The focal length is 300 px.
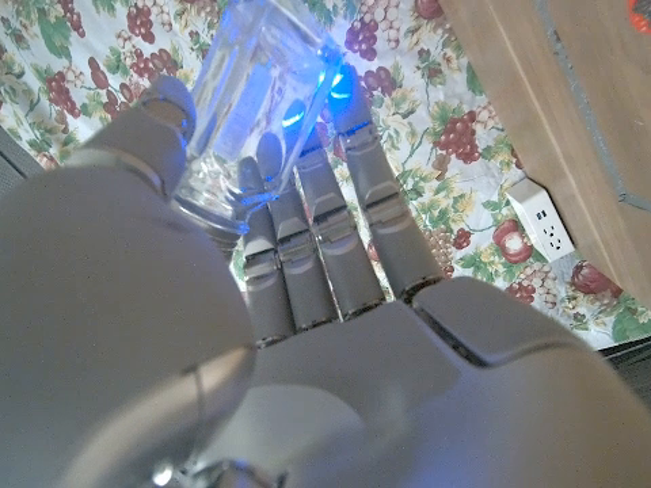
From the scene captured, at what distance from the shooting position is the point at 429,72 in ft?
1.832

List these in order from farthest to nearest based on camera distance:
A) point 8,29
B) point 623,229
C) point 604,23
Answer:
1. point 8,29
2. point 623,229
3. point 604,23

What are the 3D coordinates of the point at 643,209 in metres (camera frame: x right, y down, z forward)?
(0.333, -0.033, 0.342)

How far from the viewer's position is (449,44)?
1.781 feet

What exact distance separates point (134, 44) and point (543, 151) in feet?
2.452

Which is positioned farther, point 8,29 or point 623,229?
point 8,29

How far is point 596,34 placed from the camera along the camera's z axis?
0.264 meters

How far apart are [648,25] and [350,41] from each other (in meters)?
0.457

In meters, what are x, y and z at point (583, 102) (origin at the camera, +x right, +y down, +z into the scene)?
(0.261, -0.132, 0.329)

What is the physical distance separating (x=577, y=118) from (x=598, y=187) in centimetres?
9.7

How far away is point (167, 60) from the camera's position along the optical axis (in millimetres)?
585

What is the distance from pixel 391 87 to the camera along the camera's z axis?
0.568 meters

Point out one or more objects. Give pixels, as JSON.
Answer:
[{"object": "salt shaker", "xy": [250, 111]}]

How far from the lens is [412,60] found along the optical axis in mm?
553

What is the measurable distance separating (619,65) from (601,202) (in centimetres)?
21.1

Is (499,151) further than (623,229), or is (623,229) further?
(499,151)

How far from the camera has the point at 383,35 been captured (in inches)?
21.24

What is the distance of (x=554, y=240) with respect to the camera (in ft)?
1.980
